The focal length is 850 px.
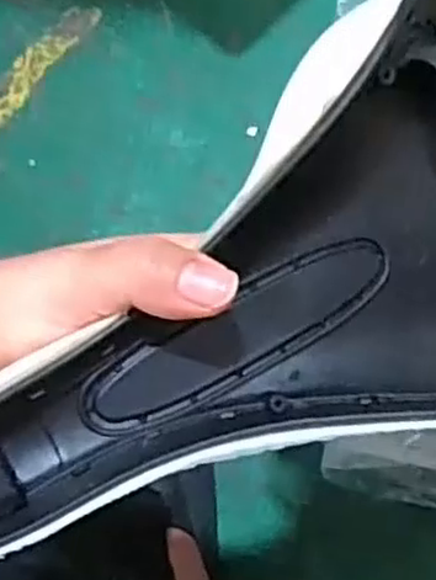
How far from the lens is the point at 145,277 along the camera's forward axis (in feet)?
0.84

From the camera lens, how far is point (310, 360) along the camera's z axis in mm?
301

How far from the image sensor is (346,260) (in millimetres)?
307

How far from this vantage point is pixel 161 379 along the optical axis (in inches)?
11.21

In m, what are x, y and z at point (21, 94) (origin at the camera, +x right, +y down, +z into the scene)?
(-0.187, -0.187, 0.872)

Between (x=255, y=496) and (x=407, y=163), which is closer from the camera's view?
(x=407, y=163)

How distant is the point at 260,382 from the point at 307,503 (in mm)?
459

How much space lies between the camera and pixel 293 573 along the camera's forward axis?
28.24 inches

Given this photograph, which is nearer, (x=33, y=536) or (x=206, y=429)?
(x=33, y=536)

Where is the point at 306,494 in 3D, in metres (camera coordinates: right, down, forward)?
(0.076, 0.178, 0.720)

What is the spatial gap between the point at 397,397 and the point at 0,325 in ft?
0.44

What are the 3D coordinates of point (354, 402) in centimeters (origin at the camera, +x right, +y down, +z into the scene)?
(4.8, 3.9, 29.1)

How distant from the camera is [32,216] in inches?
32.45

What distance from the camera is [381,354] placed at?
1.020 feet

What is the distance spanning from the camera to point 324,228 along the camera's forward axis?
0.31 metres

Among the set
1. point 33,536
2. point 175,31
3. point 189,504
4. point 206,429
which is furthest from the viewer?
point 175,31

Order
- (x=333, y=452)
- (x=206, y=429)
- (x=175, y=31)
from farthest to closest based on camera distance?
(x=175, y=31) → (x=333, y=452) → (x=206, y=429)

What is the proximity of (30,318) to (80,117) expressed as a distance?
0.60 metres

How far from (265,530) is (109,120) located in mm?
411

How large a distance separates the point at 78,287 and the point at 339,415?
9.6cm

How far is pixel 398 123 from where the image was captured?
31.8 cm

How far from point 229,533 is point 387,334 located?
18.22 inches

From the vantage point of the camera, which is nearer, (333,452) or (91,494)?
(91,494)
